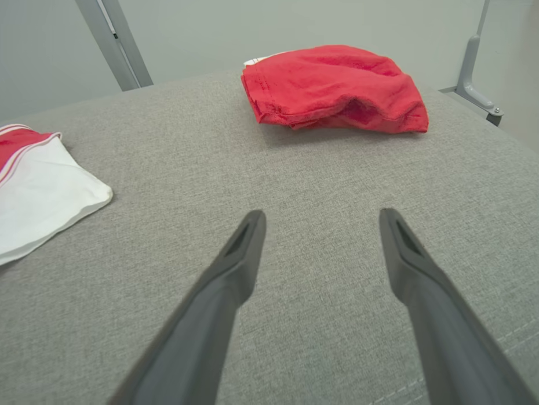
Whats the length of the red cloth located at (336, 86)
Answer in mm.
~161 mm
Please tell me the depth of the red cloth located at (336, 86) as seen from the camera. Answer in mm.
~243 mm
